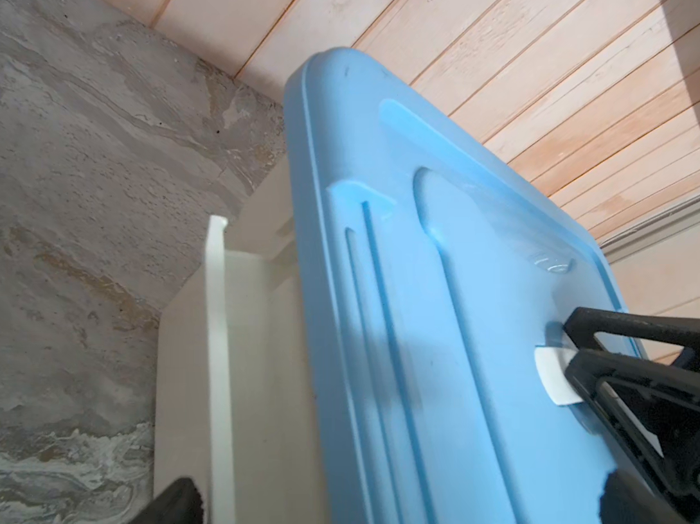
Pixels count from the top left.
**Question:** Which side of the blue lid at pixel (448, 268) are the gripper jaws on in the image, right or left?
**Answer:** left

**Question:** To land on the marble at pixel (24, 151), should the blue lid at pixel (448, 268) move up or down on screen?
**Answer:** up

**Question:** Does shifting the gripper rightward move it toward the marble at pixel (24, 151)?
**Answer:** no

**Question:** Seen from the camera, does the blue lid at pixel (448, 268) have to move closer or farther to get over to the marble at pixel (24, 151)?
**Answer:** farther

